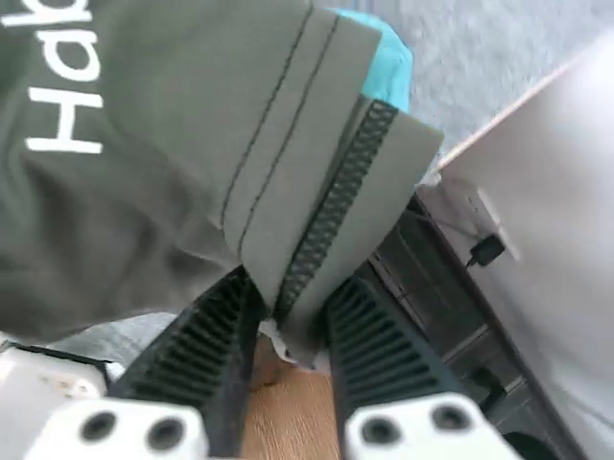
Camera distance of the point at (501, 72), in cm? Maybe 29.0 cm.
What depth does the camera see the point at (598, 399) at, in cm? 86.8 cm or so.
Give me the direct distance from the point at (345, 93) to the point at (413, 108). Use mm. 184 mm
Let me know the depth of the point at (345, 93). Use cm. Maybe 11.4 cm.
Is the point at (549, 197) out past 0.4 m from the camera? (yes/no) yes
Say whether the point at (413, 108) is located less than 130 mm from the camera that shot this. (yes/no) no
